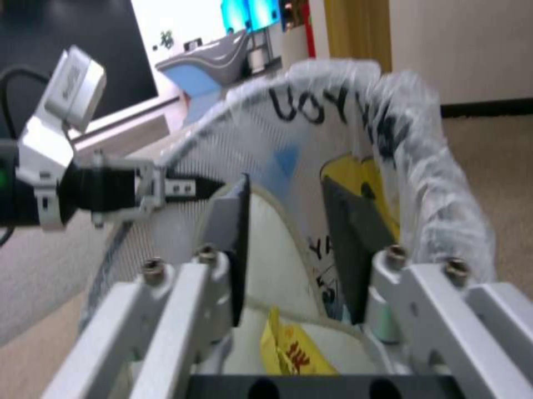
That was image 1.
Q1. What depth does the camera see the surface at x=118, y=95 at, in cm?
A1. 418.7 centimeters

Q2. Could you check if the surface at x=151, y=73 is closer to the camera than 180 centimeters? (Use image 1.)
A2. no

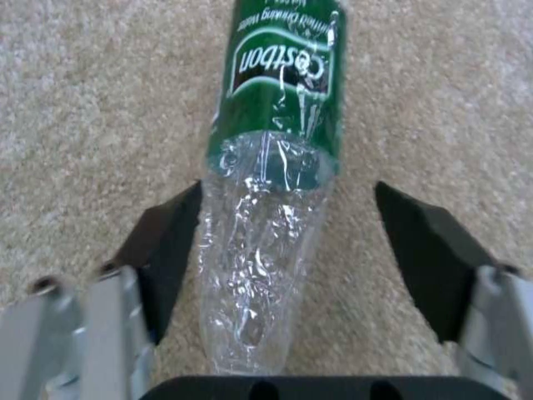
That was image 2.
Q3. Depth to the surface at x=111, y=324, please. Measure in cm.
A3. 6.8 centimeters

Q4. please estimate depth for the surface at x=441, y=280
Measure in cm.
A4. 9.2 centimeters

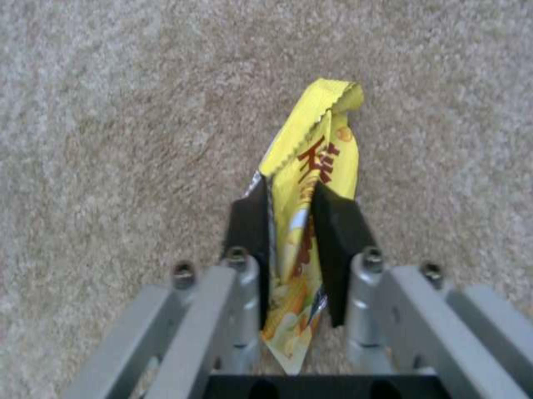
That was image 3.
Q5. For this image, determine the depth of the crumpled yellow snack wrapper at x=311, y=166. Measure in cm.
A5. 13.0 centimeters

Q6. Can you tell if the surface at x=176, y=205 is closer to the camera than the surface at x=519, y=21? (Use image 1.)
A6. yes

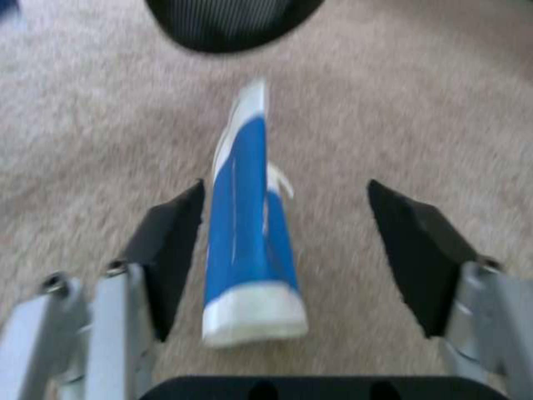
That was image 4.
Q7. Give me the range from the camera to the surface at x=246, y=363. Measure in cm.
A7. 16.0 centimeters

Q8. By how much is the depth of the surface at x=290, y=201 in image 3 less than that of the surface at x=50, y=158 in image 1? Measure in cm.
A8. 3.3 centimeters

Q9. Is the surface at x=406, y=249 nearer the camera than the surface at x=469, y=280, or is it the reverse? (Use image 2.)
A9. the surface at x=469, y=280

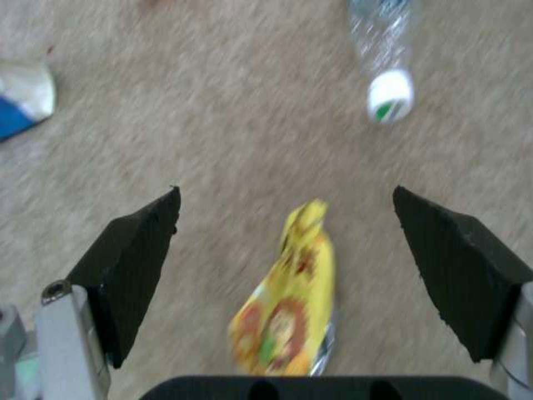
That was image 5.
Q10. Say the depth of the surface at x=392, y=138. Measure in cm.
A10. 20.6 centimeters

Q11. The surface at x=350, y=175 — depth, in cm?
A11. 20.7 centimeters

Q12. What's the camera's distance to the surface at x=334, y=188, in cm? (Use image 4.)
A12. 25.1 centimeters

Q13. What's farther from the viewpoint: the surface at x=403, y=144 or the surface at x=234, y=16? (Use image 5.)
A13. the surface at x=234, y=16

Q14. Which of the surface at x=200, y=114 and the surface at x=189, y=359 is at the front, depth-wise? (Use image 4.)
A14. the surface at x=189, y=359

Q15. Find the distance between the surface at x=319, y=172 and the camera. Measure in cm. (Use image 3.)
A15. 12.9 centimeters

